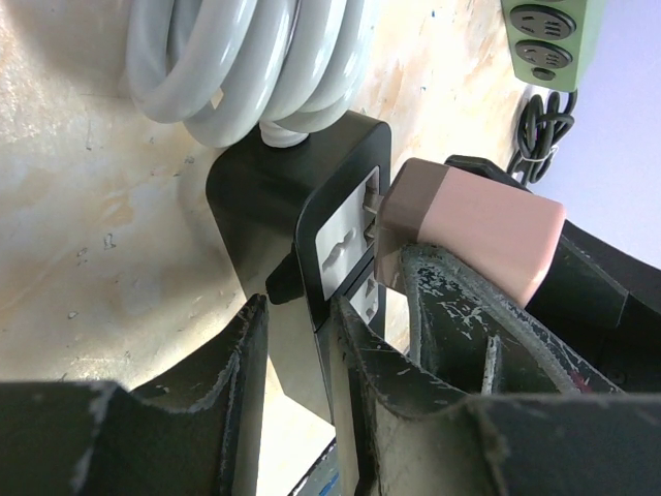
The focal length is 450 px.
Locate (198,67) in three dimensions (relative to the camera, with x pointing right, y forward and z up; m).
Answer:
(-0.021, 0.070, 0.029)

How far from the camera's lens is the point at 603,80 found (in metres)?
0.575

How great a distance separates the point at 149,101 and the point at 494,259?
8.9 cm

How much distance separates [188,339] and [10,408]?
115mm

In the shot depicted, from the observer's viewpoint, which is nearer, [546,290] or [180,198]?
[180,198]

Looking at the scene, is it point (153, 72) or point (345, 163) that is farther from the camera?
point (345, 163)

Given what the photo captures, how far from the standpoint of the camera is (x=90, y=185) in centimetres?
9.1

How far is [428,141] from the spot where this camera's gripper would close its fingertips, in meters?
0.150

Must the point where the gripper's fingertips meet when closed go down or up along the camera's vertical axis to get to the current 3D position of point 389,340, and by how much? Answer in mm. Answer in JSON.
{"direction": "down", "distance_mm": 56}

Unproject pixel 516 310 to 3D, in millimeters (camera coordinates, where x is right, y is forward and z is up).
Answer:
(48, 119, -16)

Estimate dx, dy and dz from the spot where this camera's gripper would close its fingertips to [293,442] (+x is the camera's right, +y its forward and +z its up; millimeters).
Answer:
(-12, 126, -101)

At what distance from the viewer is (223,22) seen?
67 millimetres

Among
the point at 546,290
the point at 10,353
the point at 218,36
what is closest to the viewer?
the point at 218,36

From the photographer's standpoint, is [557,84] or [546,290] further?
[557,84]

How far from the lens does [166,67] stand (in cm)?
7.8

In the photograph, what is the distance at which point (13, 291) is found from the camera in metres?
0.086

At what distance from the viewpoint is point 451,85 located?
25.3 cm

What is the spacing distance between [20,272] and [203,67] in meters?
0.056

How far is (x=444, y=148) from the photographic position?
0.287 metres

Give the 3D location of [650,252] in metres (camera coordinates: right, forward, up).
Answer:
(0.430, 0.630, -0.006)

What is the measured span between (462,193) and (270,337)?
0.281 ft

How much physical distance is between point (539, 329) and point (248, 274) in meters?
0.083

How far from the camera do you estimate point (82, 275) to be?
0.323ft

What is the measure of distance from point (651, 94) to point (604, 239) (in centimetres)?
19.6

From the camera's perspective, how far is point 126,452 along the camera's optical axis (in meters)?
0.035

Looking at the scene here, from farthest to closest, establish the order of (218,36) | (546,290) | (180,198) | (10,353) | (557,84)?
(557,84) > (546,290) > (180,198) > (10,353) > (218,36)

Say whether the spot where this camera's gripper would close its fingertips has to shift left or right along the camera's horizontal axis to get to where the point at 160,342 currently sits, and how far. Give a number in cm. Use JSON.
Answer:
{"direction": "left", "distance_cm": 4.0}
